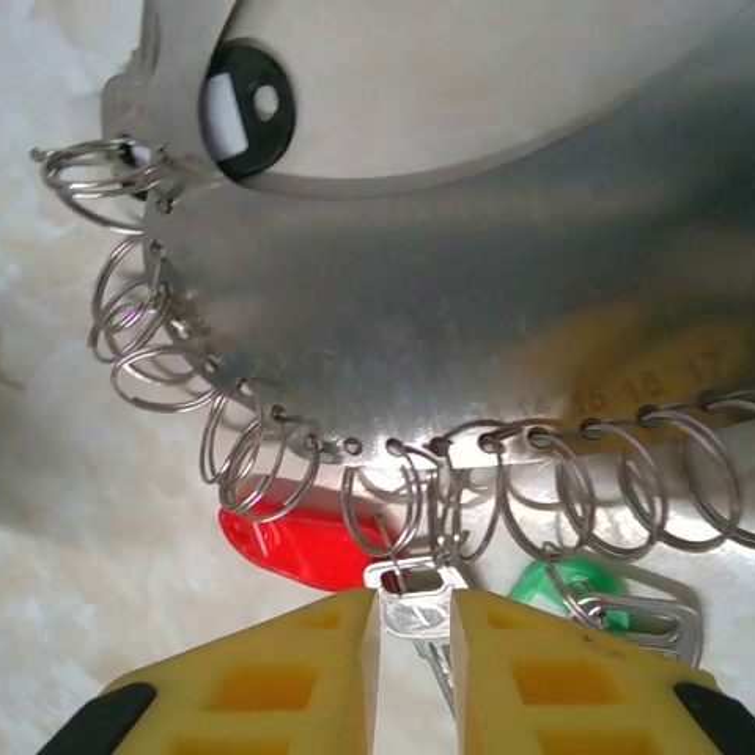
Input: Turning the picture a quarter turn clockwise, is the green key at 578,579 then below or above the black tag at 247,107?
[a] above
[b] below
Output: b
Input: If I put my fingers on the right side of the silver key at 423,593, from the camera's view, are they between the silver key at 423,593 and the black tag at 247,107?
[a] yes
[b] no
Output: b
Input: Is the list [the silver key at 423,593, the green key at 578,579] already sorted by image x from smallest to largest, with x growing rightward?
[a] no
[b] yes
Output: b
